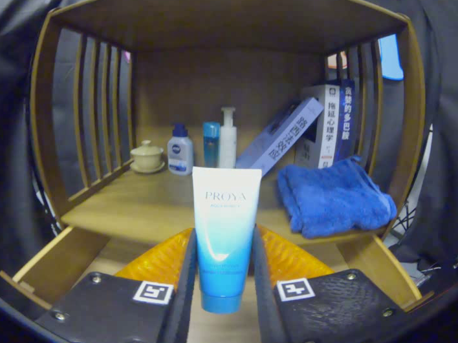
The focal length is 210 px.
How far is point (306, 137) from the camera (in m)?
0.483
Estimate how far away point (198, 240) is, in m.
0.124
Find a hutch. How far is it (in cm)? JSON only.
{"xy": [227, 11], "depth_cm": 28.0}
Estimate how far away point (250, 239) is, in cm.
12.4
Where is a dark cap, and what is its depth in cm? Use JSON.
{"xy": [179, 130], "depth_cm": 48.3}
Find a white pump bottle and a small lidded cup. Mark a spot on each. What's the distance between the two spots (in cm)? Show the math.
White pump bottle: at (228, 137), depth: about 50.2 cm
Small lidded cup: at (147, 156), depth: about 48.2 cm
Difference in the image plane: about 20.1 cm
Depth difference = 50.2 - 48.2 = 2.0 cm
Distance = sqrt(difference in the image plane^2 + depth difference^2) = sqrt(20.1^2 + 2.0^2) = 20.2 cm
